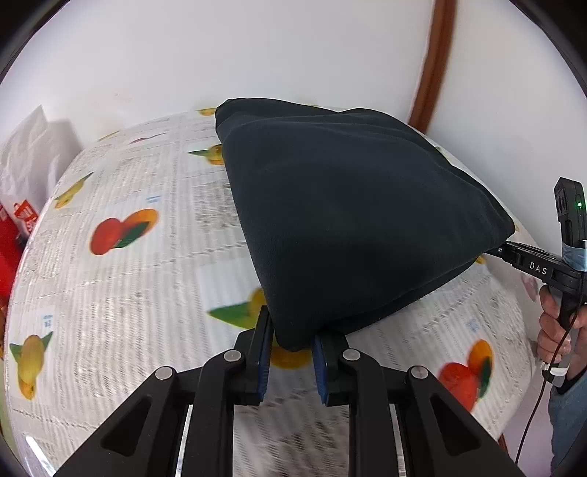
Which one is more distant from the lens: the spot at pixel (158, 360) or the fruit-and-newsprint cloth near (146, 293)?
fruit-and-newsprint cloth near (146, 293)
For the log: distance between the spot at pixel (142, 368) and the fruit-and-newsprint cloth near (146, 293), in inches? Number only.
2.2
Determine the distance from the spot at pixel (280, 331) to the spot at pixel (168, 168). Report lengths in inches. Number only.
10.2
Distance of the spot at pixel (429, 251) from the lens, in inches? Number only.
4.8
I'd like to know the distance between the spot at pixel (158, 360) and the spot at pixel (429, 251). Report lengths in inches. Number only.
7.2
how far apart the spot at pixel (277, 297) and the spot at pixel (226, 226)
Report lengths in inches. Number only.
4.3
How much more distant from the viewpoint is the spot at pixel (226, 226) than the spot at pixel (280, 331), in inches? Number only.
3.5
